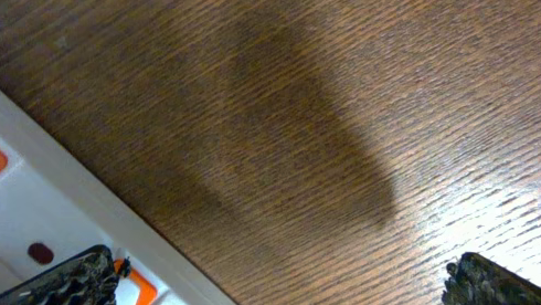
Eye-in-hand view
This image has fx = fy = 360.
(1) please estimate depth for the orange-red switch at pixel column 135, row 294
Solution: The orange-red switch at pixel column 135, row 294 sits about 10.5 cm away.
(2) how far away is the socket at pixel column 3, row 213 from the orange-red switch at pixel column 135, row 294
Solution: Around 4.1 cm, point to point.
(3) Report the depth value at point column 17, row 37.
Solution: Approximately 11.2 cm.
